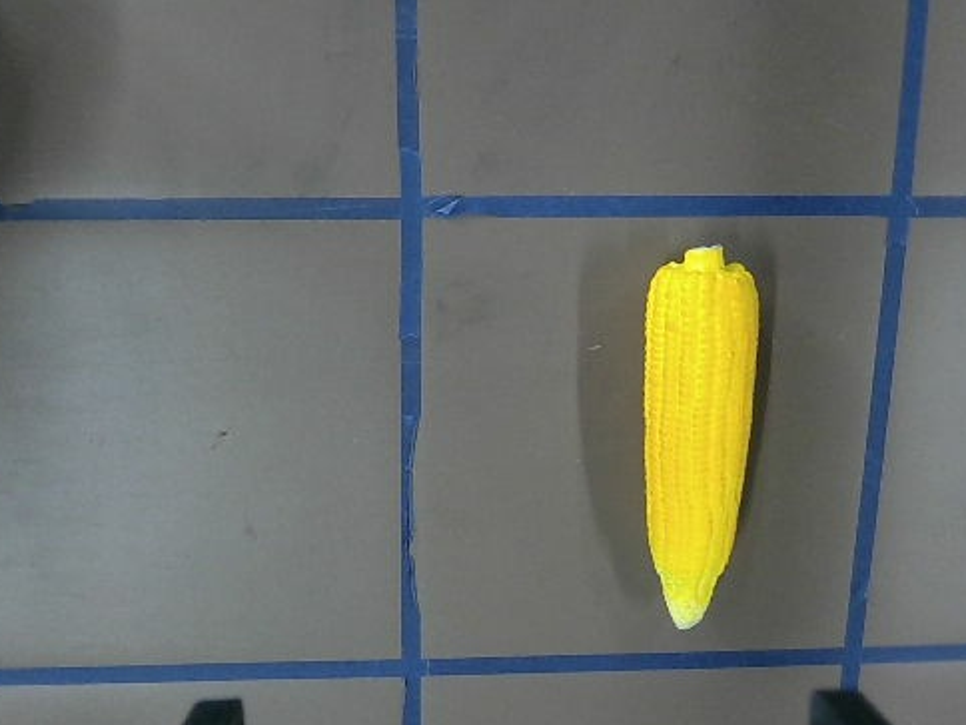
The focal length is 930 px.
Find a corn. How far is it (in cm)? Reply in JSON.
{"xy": [703, 304], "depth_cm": 41.0}
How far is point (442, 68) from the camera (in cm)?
42.4
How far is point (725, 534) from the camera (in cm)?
44.1
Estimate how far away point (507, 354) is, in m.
0.455
